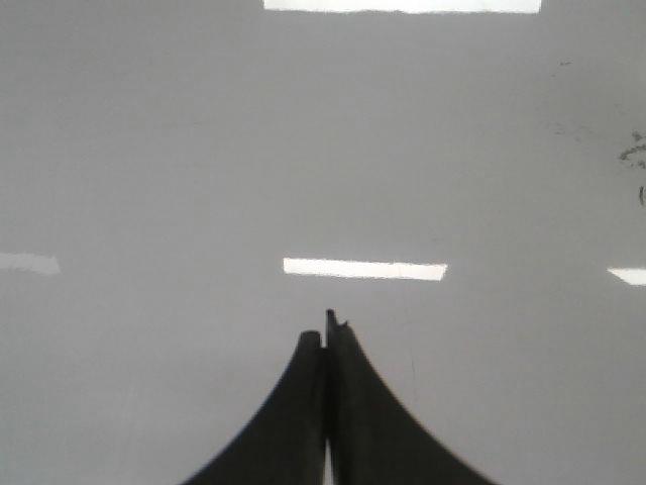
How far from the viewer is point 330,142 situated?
1.275 ft

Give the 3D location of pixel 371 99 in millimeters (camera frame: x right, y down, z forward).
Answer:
(41, -104, 394)

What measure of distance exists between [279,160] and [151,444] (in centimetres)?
22.5

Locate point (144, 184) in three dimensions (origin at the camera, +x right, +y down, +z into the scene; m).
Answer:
(-0.135, -0.036, 0.385)

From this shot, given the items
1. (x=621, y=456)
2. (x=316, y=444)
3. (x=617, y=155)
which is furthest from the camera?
(x=617, y=155)

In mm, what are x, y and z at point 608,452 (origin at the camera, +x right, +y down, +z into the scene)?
(200, 153, 347)

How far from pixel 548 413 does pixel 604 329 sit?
0.238 feet

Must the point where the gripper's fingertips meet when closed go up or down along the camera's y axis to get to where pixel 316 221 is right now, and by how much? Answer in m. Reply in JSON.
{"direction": "up", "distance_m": 0.039}

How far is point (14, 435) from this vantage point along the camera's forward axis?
14.00 inches

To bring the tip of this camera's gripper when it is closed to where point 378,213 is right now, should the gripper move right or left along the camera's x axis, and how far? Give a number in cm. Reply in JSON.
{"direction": "right", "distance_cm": 4.1}

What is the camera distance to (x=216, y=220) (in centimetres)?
37.9

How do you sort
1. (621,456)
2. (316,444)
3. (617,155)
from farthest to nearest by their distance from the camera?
(617,155) → (621,456) → (316,444)

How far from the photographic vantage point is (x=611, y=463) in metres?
0.35

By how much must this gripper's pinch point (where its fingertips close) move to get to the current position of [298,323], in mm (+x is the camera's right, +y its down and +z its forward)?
(-19, 36, 249)

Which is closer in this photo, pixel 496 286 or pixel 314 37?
pixel 496 286

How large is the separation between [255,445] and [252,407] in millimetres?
305

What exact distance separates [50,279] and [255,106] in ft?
0.66

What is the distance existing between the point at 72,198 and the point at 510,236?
33.4 cm

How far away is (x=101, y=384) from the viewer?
361 millimetres

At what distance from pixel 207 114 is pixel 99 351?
0.20 metres

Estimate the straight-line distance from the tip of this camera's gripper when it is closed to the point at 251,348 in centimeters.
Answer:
25.8

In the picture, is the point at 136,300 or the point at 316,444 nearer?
the point at 316,444

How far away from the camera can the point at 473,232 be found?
375 mm

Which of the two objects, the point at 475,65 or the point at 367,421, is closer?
the point at 367,421

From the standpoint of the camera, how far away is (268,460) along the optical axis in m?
0.07

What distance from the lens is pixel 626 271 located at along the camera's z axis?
36.7 cm

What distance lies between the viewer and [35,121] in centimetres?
39.4
